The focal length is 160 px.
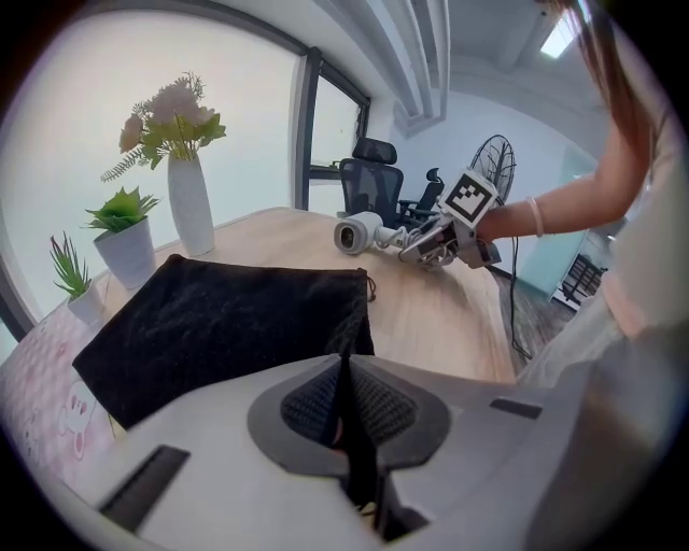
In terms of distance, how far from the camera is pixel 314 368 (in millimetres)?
85

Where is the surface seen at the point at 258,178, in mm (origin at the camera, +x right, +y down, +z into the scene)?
(-511, -581, 824)

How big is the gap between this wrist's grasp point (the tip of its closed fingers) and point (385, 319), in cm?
9.6

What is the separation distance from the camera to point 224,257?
26.4 centimetres

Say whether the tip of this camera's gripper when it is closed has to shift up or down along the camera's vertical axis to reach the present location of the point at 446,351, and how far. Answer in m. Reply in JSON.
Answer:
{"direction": "down", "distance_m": 0.036}

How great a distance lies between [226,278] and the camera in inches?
7.95

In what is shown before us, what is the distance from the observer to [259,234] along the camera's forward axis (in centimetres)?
37.0

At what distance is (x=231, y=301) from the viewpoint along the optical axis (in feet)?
0.553

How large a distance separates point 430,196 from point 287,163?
184.1cm

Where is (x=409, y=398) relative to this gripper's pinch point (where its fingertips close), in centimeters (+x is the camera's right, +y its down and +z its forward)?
(1.9, -0.2, -5.6)

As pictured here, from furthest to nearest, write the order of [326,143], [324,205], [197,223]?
[324,205] > [326,143] > [197,223]

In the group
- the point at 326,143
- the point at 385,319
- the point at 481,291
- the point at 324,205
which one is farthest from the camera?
the point at 324,205

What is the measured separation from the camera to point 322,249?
33.1 centimetres

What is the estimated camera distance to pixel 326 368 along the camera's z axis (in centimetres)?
8.7

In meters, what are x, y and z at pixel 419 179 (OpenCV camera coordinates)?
(1.187, -1.514, 2.213)

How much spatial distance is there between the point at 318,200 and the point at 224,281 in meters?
1.312

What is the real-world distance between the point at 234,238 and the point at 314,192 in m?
1.098

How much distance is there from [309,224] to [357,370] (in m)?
0.434

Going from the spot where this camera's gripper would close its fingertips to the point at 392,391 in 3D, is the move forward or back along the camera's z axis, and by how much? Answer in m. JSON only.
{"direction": "back", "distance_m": 0.046}

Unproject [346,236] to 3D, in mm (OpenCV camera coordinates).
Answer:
(4, -75, 311)

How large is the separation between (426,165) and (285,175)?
223.5 centimetres

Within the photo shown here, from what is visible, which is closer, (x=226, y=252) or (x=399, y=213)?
(x=226, y=252)

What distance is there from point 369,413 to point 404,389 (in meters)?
0.040

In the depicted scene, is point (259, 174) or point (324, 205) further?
point (324, 205)

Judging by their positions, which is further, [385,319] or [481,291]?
[481,291]

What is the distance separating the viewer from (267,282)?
20.8cm

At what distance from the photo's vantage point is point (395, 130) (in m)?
1.582
